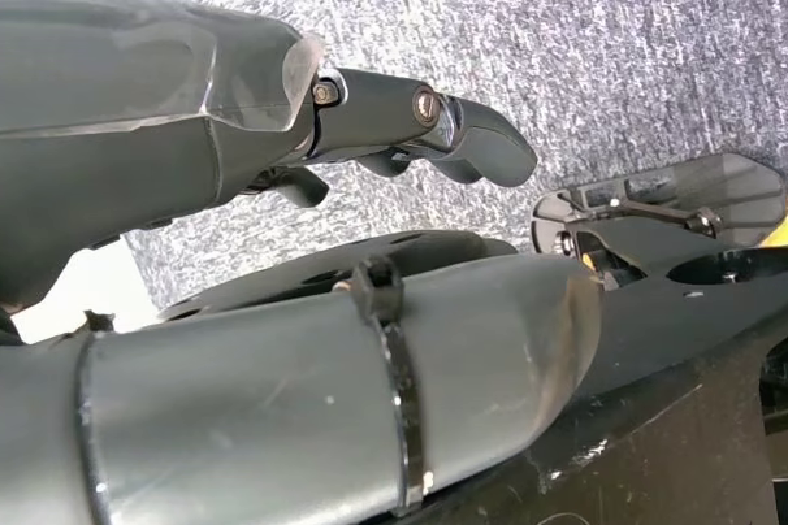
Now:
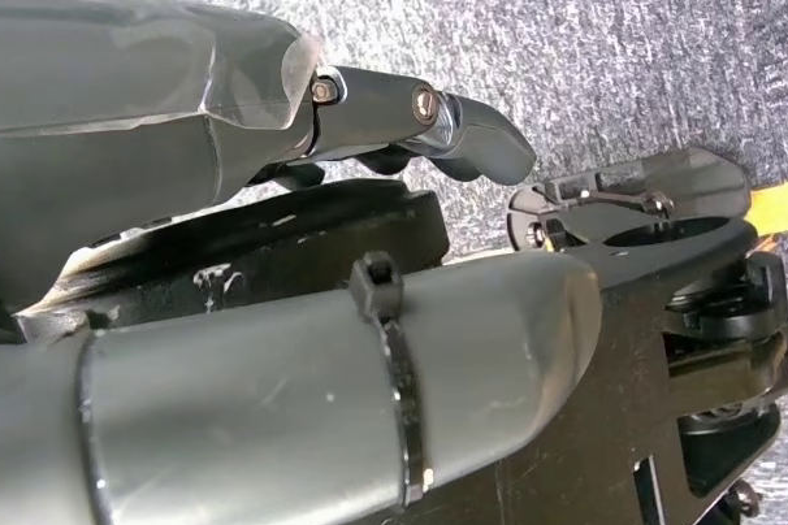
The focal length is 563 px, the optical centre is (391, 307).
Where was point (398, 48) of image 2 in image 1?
[416, 53]
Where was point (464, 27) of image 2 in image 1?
[485, 31]
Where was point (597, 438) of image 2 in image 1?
[697, 514]
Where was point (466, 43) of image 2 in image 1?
[487, 47]
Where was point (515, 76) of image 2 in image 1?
[538, 80]
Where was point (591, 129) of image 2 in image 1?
[618, 134]
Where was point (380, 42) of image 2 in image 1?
[397, 47]
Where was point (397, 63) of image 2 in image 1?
[415, 68]
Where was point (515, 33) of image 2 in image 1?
[538, 36]
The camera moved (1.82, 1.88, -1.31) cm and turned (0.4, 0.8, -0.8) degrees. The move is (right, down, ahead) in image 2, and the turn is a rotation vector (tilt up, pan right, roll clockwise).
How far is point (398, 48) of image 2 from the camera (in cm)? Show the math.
In image 1: (416, 53)
Lens distortion: small
Corrected for the turn = (416, 53) rotated by (-0.4, -0.8, 0.8) degrees = (412, 58)
Disparity in x = 412 - 398 = 14 px
Pixels from centre = 412 - 391 = 21 px
Depth = (focal length · move right - pixels from centre · move ahead) / disparity = (563 · 1.82 - 21 · (-1.31)) / 14 = (1024.66 - (-27.51)) / 14 = 1052.17 / 14 = 75.2 cm
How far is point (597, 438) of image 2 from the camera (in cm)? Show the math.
In image 1: (697, 514)
Lens distortion: small
Corrected for the turn = (697, 514) rotated by (-0.4, -0.8, 0.8) degrees = (685, 521)
Disparity in x = 685 - 597 = 88 px
Pixels from centre = 685 - 391 = 294 px
Depth = (focal length · move right - pixels from centre · move ahead) / disparity = (563 · 1.82 - 294 · (-1.31)) / 88 = (1024.66 - (-385.14)) / 88 = 1409.8 / 88 = 16.0 cm
